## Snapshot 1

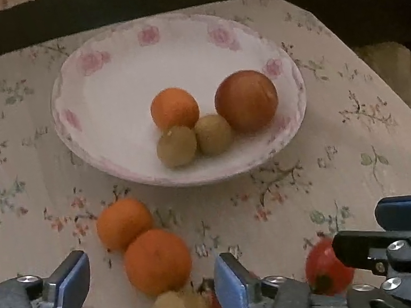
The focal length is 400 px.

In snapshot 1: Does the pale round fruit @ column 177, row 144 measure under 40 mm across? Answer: Yes
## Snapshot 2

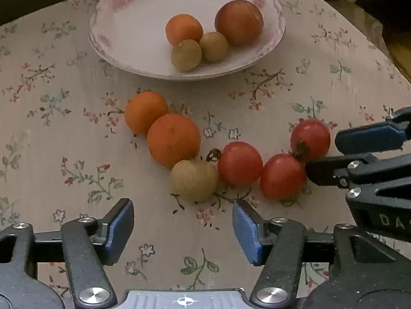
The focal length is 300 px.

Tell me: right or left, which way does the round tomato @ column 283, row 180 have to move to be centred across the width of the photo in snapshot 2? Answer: Left
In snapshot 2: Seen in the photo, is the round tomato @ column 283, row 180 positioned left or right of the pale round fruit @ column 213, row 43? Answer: Right
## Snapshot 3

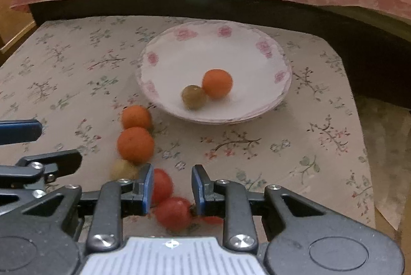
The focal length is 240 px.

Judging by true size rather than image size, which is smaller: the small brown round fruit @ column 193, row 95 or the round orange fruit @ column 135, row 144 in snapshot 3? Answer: The small brown round fruit
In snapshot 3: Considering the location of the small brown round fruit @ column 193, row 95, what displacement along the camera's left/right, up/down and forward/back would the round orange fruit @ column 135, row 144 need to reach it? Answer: 57 mm right, 47 mm up, 30 mm forward
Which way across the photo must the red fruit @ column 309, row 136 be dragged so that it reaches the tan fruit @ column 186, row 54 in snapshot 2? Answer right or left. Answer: Left
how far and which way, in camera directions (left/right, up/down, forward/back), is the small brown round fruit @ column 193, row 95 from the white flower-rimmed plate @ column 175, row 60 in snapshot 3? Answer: 17 mm right, 52 mm down, 64 mm back
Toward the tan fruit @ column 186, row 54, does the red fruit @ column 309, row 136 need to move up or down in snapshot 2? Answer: Up
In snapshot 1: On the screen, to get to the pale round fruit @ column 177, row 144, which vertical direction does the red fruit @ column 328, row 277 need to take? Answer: Up
